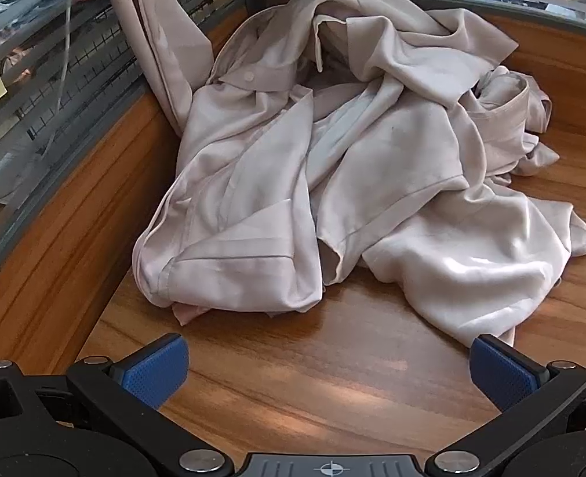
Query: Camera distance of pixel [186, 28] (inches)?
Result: 15.5 inches
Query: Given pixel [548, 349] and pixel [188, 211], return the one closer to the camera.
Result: Pixel [548, 349]
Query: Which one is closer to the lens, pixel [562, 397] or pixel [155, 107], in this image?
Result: Pixel [562, 397]
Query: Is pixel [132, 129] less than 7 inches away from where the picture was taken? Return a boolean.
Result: False
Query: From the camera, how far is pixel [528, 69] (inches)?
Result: 16.8 inches
